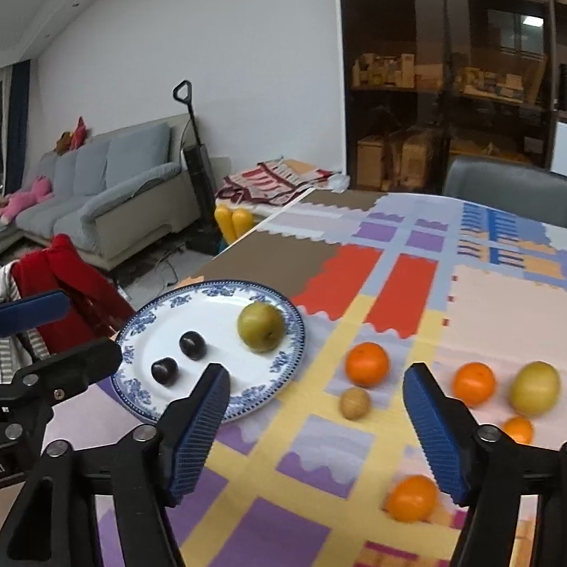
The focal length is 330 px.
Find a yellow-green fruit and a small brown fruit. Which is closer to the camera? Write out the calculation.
Yellow-green fruit: at (261, 326), depth: about 30.9 cm
Small brown fruit: at (355, 403), depth: about 25.0 cm
Depths: 25.0 < 30.9
Answer: small brown fruit
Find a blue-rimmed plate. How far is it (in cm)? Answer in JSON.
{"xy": [136, 322], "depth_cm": 35.1}
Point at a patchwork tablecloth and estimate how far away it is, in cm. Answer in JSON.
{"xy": [501, 318], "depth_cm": 35.1}
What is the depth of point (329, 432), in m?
0.250
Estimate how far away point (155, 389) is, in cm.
27.8
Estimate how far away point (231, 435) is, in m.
0.248
